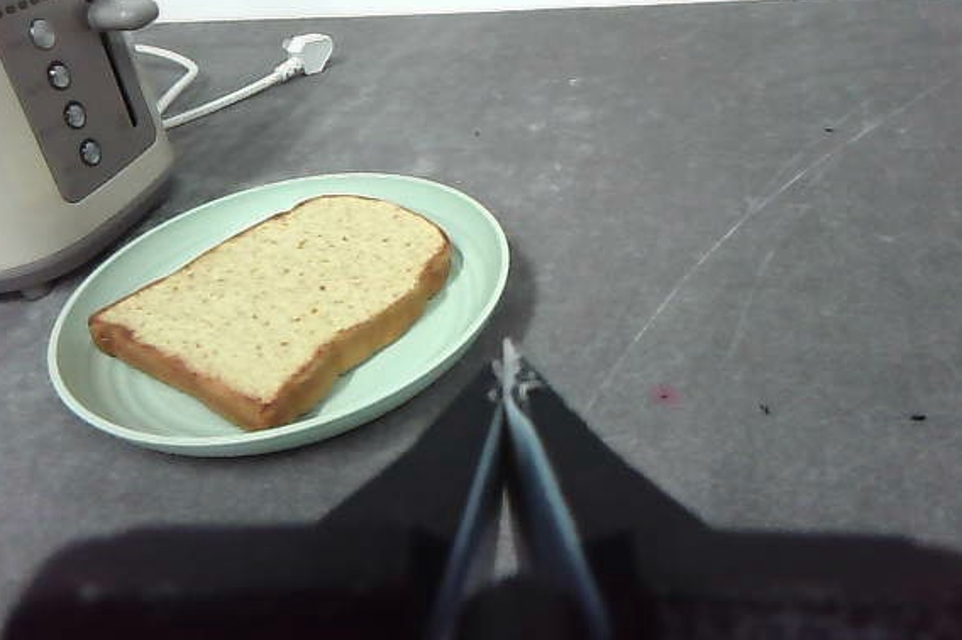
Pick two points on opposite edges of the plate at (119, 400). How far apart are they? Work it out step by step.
Real size ≈ 19.2 cm
Edge pixels: (50, 378), (506, 254)
Size in pixels = √((506 − 50)² + (378 − 254)²) = 473 px
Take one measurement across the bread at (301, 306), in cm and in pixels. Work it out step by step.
Real size ≈ 13.8 cm
Edge pixels: (166, 382), (439, 230)
Size in pixels = √((439 − 166)² + (382 − 230)²) = 312 px
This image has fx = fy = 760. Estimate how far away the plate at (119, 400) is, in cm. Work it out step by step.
Depth = focal length × real size ÷ size in pixels = 760 × 19.2 ÷ 473 = 30.8 cm
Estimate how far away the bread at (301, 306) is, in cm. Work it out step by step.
Depth = focal length × real size ÷ size in pixels = 760 × 13.8 ÷ 312 = 33.6 cm
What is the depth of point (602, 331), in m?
0.336
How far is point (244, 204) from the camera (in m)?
0.419
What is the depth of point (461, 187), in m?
0.465
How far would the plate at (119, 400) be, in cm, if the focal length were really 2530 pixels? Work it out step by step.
Depth = focal length × real size ÷ size in pixels = 2530 × 19.2 ÷ 473 = 102.7 cm
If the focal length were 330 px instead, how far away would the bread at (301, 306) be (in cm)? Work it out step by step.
Depth = focal length × real size ÷ size in pixels = 330 × 13.8 ÷ 312 = 14.6 cm
